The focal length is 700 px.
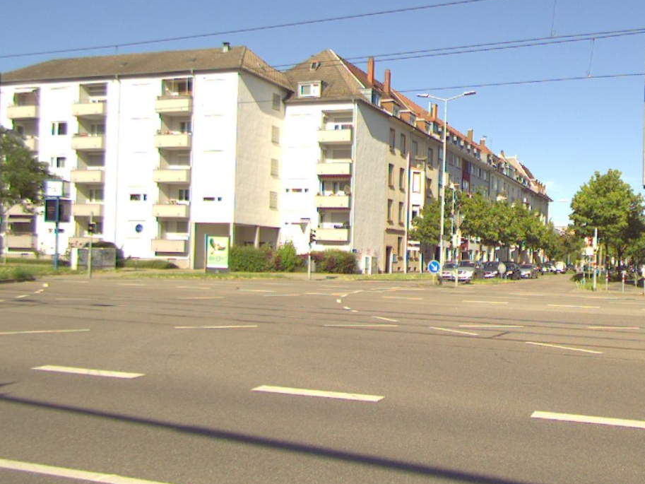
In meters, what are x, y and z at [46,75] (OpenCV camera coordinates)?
(-22.59, -13.37, 63.54)

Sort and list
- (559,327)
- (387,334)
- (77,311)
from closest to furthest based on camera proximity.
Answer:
(387,334) < (559,327) < (77,311)

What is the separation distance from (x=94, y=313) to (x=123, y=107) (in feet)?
156

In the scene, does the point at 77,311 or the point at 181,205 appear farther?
the point at 181,205

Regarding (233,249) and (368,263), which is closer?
(233,249)

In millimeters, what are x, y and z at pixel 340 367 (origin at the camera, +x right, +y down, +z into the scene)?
(241, 1477, 8538)

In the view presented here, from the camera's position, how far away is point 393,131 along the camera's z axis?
218 ft

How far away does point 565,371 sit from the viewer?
318 inches

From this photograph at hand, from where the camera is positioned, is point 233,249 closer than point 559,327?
No

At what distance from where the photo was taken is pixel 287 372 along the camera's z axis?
833cm

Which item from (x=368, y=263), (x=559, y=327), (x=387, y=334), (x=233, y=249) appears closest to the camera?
(x=387, y=334)

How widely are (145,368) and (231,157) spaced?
47433 millimetres

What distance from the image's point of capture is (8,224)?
60899mm

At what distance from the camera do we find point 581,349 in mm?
9882

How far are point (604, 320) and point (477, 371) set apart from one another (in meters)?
7.97

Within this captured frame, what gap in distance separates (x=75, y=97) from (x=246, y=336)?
55903 mm

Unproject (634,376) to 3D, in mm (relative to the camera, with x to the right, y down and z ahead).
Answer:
(3706, 1547, 7808)

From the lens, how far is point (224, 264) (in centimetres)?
4200

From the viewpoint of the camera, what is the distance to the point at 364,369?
8.27 metres

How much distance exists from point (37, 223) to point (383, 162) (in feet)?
97.7

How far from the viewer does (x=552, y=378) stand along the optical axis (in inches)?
304

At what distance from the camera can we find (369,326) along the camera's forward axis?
42.4 feet

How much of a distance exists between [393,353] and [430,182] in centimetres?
6833
